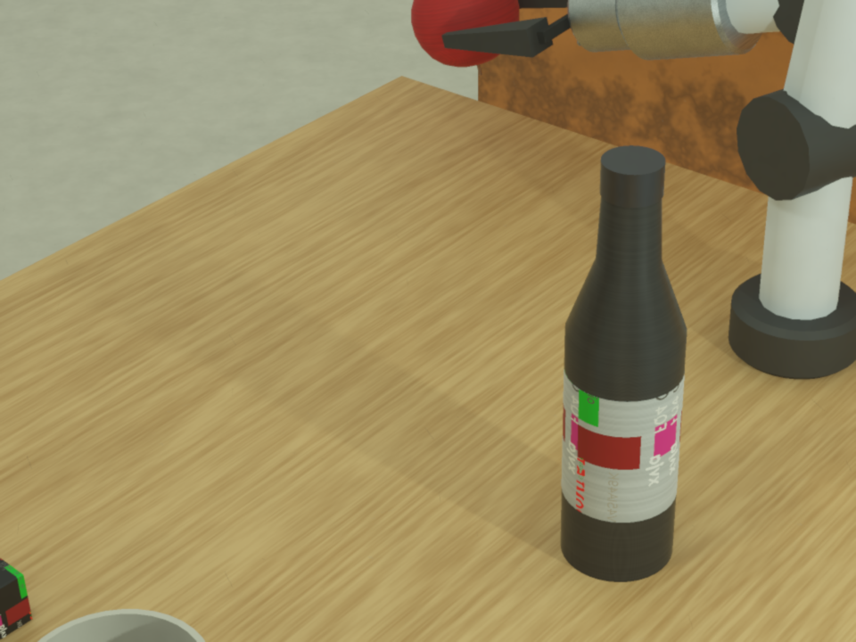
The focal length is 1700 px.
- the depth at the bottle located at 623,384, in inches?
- 32.4 inches.
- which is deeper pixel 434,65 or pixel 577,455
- Pixel 434,65.
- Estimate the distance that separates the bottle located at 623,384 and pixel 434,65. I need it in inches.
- 104.9 inches.
